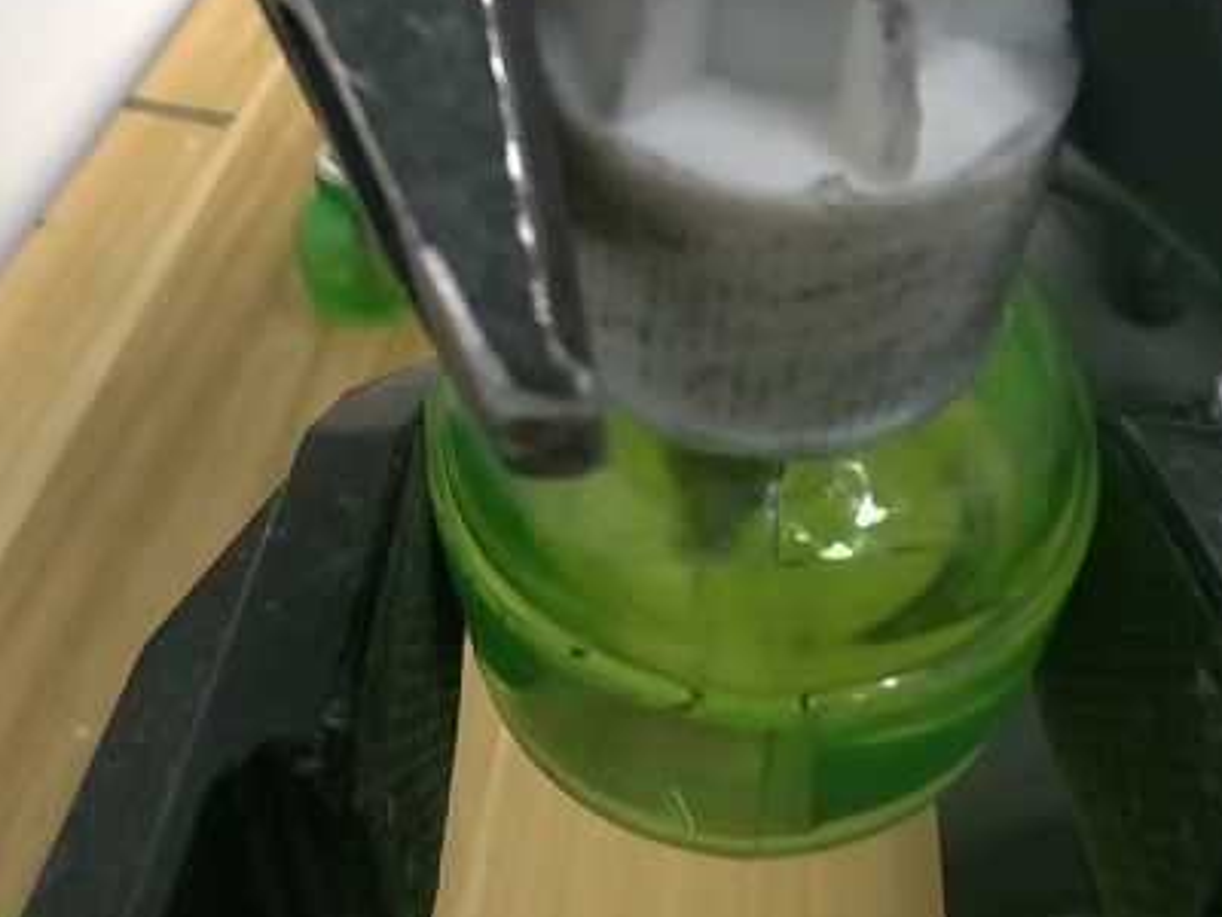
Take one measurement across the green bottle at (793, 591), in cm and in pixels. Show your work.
True size ≈ 3.7 cm
Endpoints: (473, 641), (1086, 547)
Apparent size = √((1086 − 473)² + (641 − 547)²) = 620 px
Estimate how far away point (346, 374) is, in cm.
35.6
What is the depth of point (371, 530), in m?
0.067
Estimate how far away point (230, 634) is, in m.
0.063
